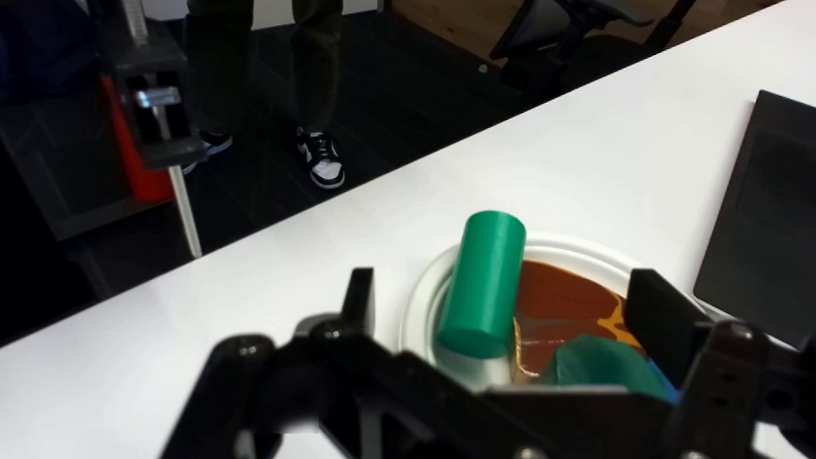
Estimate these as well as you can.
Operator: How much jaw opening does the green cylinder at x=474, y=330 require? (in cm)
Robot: 2.8cm
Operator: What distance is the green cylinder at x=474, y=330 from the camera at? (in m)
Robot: 0.186m
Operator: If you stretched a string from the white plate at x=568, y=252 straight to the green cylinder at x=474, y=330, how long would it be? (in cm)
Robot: 9.1cm
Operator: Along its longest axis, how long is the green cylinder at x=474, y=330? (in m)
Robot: 0.066m
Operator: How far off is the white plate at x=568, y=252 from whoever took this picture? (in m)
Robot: 0.249m
